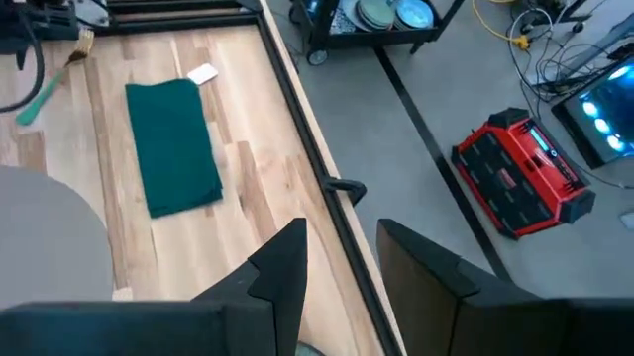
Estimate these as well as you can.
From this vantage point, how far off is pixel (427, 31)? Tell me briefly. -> Somewhere near 178.8 cm.
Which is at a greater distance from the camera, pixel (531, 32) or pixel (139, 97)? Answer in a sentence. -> It would be pixel (531, 32).
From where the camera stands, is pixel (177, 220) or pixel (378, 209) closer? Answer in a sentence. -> That would be pixel (177, 220).
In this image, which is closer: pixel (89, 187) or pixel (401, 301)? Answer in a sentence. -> Pixel (401, 301) is nearer the lens.
